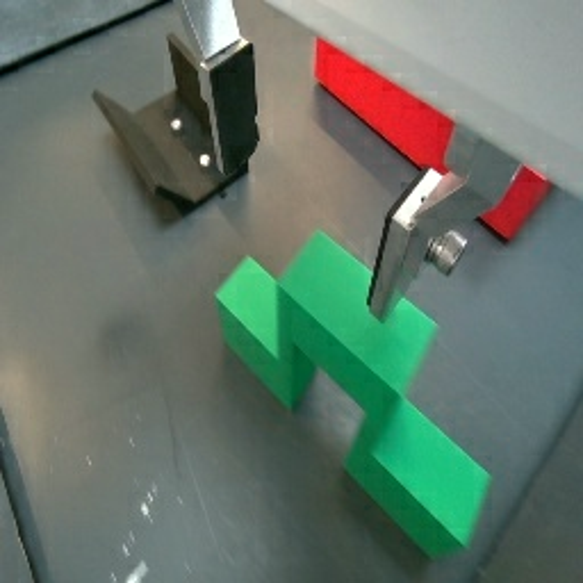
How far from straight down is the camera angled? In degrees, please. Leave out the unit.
34
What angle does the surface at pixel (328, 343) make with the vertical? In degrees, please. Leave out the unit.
0
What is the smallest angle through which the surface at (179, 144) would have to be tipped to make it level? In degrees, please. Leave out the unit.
0
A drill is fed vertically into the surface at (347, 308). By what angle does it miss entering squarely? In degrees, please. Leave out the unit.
0
